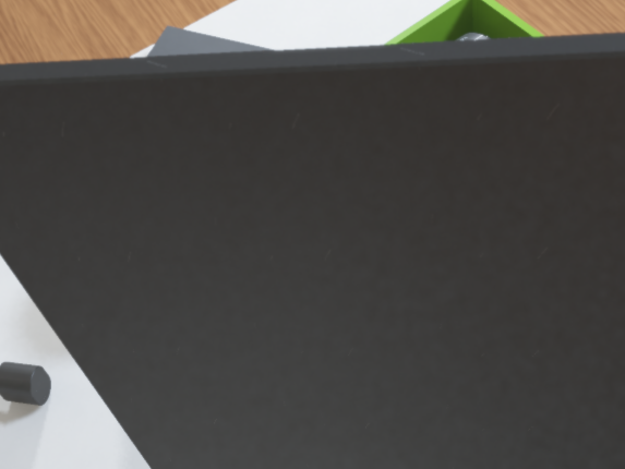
Q: Estimate how far from the lens the charger near (21, 383) is. Give it in inches. Digits only.
A: 30.6
Q: camera-to-point at (44, 370) minus camera-to-point at (241, 286) (inches)? Digits only.
A: 17.8
Q: Using depth, how far is the charger near (21, 383) from the point at (32, 312) (inches)? Digits only.
A: 3.6
